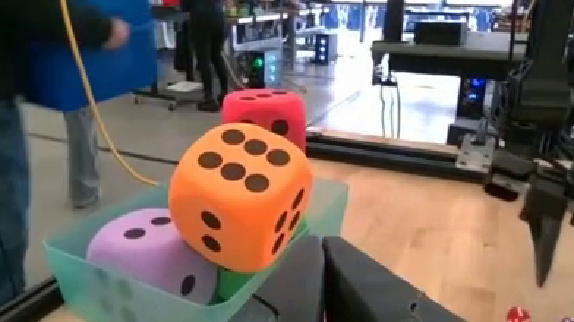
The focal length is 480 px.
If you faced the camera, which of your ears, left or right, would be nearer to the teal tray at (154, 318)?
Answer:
right
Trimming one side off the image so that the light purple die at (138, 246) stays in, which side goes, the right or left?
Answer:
right
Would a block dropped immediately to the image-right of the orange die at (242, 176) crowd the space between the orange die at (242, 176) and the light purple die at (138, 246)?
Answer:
no
